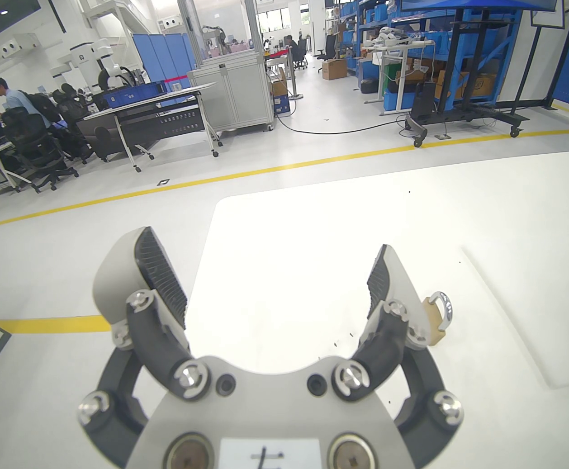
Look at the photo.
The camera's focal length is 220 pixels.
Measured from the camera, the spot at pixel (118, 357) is eight centimetres away.
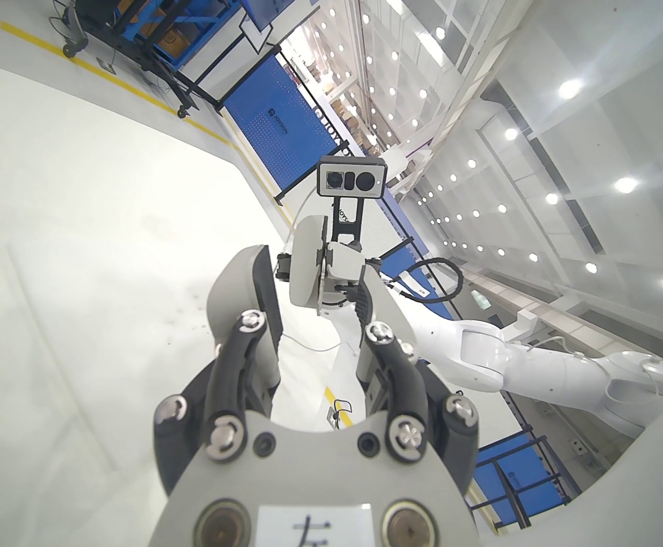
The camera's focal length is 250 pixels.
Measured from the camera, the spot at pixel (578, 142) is two hundred ninety-eight centimetres away.
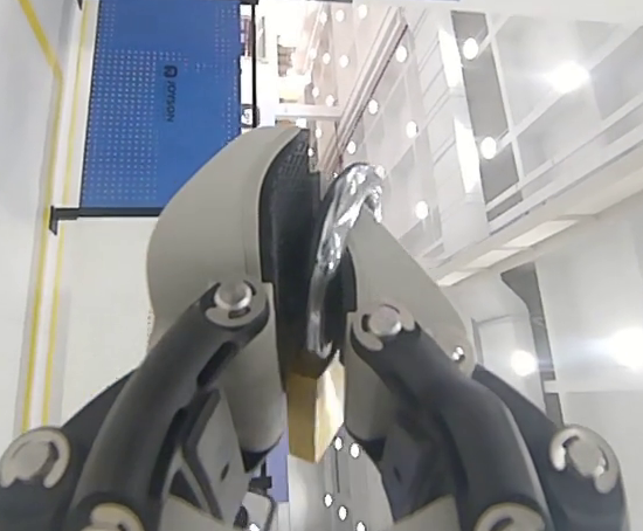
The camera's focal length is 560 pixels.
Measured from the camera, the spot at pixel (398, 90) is seven hundred fifty-three centimetres away.
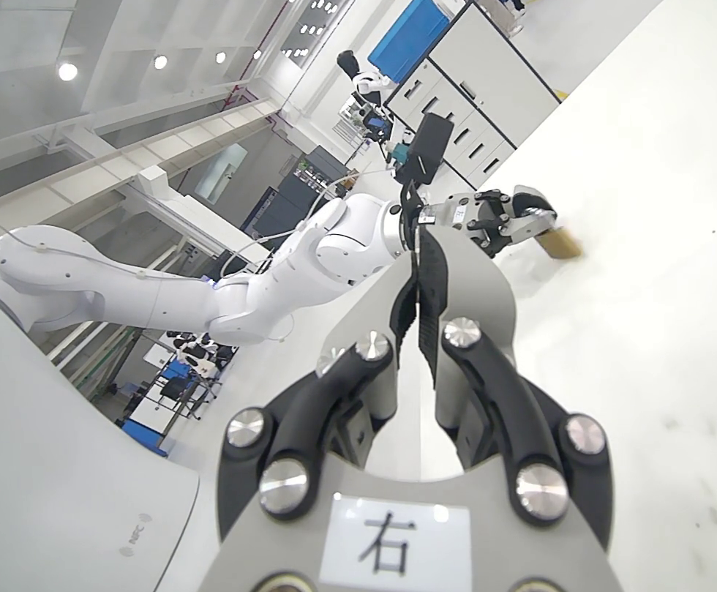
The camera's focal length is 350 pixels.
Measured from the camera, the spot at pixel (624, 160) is thirty-two centimetres away.
